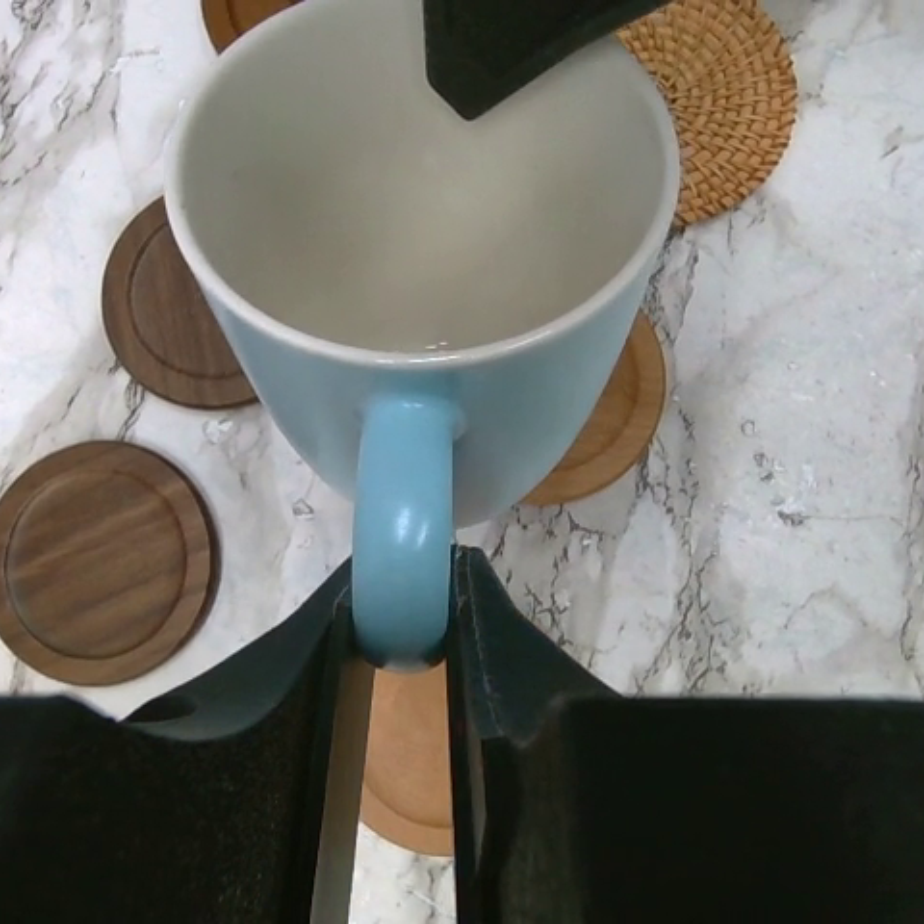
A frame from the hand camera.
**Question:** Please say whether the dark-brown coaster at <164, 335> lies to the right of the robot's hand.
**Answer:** No

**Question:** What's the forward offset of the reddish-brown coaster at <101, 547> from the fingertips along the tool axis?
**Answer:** Approx. 3.0 inches

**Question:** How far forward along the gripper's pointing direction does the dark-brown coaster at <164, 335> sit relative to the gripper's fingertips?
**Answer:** Approx. 5.5 inches

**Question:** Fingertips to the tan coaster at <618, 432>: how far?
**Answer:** Approx. 5.6 inches

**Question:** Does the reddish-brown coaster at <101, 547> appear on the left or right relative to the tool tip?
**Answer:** Left

